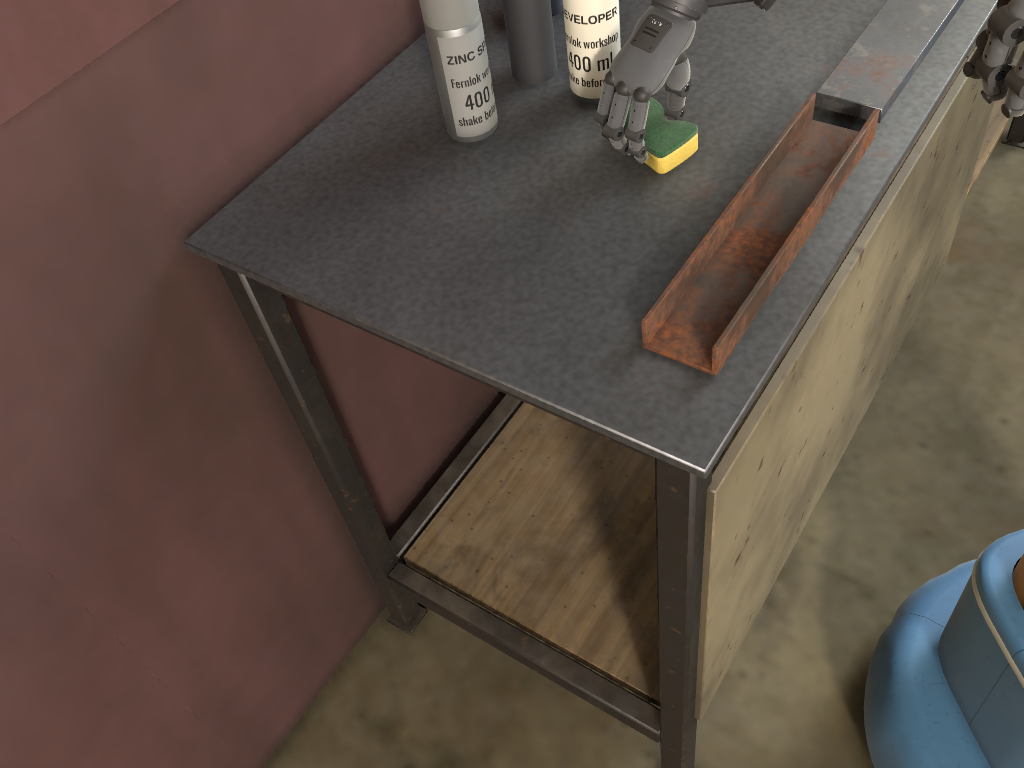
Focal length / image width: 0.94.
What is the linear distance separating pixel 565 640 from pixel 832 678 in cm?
52.2

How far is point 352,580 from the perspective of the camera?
1.815 metres

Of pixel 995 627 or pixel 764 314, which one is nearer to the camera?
pixel 764 314

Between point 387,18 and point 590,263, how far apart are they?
0.541 metres

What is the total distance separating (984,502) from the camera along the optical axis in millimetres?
1947

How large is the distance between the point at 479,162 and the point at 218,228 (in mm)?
322

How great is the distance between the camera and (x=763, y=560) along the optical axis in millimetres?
1384

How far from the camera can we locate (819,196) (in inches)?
39.26

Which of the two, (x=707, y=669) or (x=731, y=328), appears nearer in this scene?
(x=731, y=328)

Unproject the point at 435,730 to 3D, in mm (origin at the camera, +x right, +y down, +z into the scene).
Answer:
(-142, 644, 1793)

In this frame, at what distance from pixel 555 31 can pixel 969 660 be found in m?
1.095

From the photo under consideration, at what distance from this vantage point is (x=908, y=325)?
1.822 meters

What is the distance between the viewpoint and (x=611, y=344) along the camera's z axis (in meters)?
0.958

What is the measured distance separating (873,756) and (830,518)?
0.495 m

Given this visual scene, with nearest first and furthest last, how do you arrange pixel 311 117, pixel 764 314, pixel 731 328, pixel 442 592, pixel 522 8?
1. pixel 731 328
2. pixel 764 314
3. pixel 522 8
4. pixel 311 117
5. pixel 442 592

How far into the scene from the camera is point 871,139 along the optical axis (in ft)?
3.588

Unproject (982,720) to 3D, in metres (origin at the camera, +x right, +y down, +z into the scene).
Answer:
(0.701, 0.501, 1.437)

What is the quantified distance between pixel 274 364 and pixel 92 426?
0.250 metres

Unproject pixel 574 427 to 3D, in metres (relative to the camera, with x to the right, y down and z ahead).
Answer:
(0.124, 0.086, 1.913)

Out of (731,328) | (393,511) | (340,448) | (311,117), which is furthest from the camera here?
(393,511)

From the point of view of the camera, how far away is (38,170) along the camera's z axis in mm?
979

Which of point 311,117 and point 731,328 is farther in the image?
point 311,117

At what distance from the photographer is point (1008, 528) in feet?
6.248
